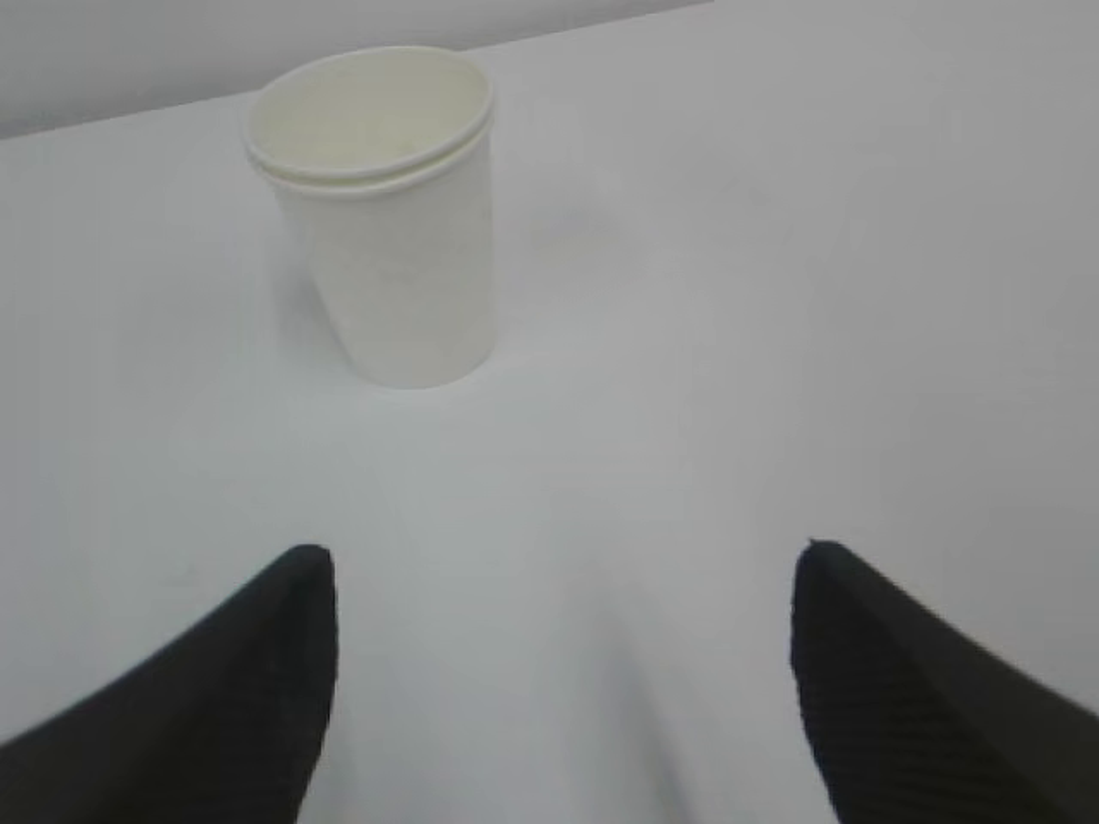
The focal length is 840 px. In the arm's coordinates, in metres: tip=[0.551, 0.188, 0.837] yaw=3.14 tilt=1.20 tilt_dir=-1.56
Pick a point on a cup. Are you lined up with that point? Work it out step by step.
Cup: at (387, 215)
Going straight down, the gripper lands: below the image
Error right in the image ≈ -0.047 m
Error up in the image ≈ 0.132 m
Image right, in the arm's axes = (cos(yaw), sin(yaw)) = (cos(3.14), sin(3.14)) = (-1.000, 0.002)
Image up, in the arm's axes = (-sin(yaw), cos(yaw)) = (-0.002, -1.000)
Move = error right × image right + error up × image up = -0.047 × (-1.000, 0.002) + 0.132 × (-0.002, -1.000) = (0.047, -0.132) m
Target = tip + move = (0.551, 0.188) + (0.047, -0.132) = (0.598, 0.056) m
Length of the move = √(0.047² + (-0.132)²) = 0.140 m
Lined up (within 0.02 m)? 0.140 ≥ 0.02, so no
